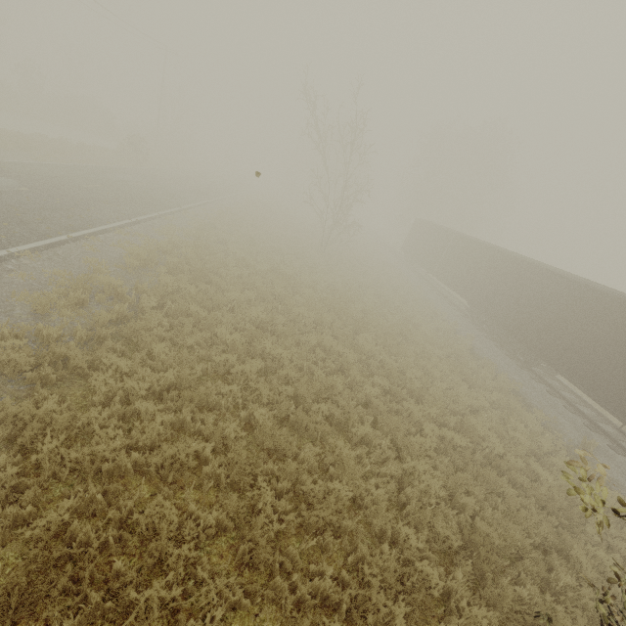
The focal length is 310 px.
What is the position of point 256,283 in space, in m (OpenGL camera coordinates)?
(-2.33, 1.24, -12.99)

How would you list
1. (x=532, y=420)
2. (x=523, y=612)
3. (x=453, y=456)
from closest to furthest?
(x=523, y=612), (x=453, y=456), (x=532, y=420)

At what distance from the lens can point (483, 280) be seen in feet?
65.1

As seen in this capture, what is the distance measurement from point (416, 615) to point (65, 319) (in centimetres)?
860

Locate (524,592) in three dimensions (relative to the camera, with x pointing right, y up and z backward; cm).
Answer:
(372, -490, -549)

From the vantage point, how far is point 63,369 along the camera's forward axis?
246 inches

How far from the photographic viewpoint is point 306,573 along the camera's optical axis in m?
4.71

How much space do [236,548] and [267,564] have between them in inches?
20.7

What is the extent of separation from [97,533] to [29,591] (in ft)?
2.78

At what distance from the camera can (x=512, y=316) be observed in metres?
16.7

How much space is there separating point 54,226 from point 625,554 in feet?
61.7

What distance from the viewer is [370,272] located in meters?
24.4

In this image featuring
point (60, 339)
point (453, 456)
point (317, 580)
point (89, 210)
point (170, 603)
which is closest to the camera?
point (170, 603)

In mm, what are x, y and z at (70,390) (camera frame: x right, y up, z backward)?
(-4619, -1484, -5973)

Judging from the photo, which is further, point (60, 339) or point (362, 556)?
point (60, 339)

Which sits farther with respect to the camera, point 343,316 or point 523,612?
point 343,316

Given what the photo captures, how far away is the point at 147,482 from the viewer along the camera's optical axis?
5.04 meters

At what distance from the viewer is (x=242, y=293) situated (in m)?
12.0

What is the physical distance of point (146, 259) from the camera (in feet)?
38.1

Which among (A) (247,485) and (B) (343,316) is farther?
(B) (343,316)

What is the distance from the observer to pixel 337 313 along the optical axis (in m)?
13.9
